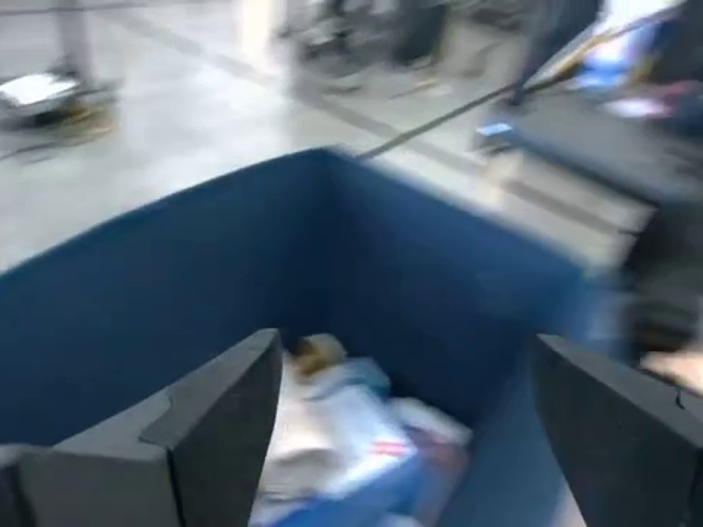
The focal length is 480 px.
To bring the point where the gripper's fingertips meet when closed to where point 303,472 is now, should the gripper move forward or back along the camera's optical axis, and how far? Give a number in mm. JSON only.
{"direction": "forward", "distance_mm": 232}

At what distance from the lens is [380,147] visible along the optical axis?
2848 millimetres

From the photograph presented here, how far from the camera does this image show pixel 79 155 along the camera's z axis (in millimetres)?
2356

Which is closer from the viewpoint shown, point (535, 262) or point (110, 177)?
point (535, 262)

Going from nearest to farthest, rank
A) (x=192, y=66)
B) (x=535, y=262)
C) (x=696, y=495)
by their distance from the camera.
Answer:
(x=696, y=495)
(x=535, y=262)
(x=192, y=66)

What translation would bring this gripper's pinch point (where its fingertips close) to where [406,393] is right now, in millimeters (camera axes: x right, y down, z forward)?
(48, 123, 411)

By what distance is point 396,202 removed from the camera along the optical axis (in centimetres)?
42.2

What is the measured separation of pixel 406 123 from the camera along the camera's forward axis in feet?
10.281

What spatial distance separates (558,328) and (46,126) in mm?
2789

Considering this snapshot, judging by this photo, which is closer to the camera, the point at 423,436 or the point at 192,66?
the point at 423,436

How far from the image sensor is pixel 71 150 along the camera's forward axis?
237.8 cm

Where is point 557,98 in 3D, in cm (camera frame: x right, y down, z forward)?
(46.0, -36.8, 104.6)

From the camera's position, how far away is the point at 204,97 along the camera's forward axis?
308.2 cm

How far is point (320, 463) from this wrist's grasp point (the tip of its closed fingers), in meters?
0.271

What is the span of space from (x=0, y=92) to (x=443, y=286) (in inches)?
107.24

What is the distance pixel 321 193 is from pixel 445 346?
19.2 centimetres

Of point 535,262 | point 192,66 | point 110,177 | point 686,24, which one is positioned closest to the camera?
point 535,262

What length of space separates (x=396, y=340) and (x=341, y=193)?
0.537 ft

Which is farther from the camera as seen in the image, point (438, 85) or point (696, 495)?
point (438, 85)

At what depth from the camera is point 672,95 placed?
941mm

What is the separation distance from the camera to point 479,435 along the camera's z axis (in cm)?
47.0

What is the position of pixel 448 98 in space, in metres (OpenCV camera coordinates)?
(0.747, -1.260, 3.614)

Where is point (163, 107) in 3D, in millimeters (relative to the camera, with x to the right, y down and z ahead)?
(-1135, -942, 2886)

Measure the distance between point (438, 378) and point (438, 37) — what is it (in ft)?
11.855

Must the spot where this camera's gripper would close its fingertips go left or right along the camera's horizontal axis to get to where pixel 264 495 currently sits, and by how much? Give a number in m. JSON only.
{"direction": "left", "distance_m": 0.075}

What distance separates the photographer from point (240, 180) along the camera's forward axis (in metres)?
0.379

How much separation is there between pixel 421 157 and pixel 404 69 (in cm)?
124.0
